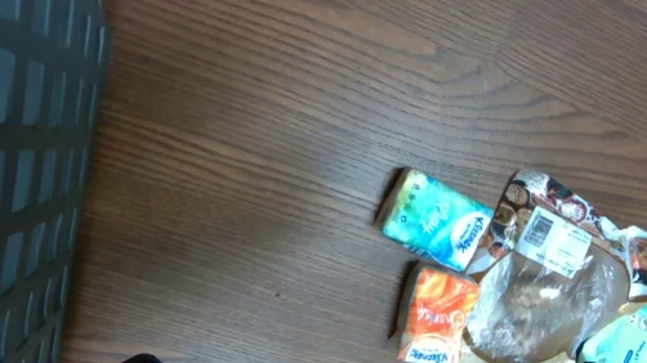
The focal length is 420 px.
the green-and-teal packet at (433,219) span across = 5.3cm
